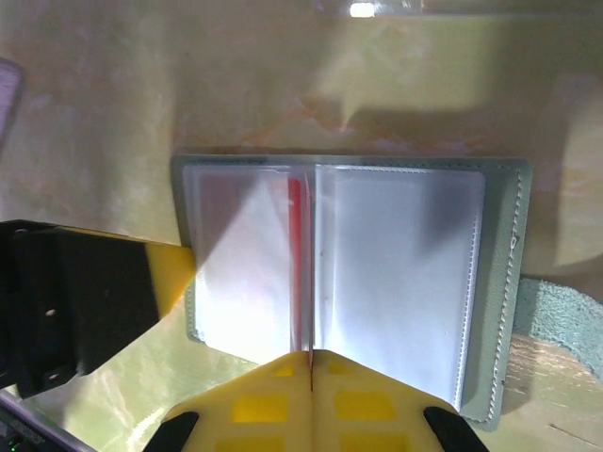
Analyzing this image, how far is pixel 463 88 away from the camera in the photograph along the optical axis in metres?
0.126

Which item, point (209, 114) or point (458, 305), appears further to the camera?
point (209, 114)

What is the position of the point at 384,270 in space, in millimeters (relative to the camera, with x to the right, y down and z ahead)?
(32, 17, 143)

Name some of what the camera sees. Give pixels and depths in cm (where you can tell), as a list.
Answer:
- clear sleeves (396, 264)
- red card (294, 254): 16.4 cm

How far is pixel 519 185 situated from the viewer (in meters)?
0.122

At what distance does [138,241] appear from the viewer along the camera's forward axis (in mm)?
159

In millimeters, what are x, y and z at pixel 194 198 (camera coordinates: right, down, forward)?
(-56, -15, 189)

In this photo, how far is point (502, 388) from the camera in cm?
13.9

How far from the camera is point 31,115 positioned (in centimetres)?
24.4

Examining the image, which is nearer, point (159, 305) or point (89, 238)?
point (89, 238)

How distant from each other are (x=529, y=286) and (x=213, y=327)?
153 mm

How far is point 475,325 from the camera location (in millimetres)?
133

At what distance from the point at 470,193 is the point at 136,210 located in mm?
180

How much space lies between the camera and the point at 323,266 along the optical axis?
156 mm

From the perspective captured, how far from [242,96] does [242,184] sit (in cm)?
4.0

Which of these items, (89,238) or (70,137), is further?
(70,137)

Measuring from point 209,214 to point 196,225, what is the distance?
1.3 centimetres

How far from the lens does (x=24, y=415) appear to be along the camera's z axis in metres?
0.349
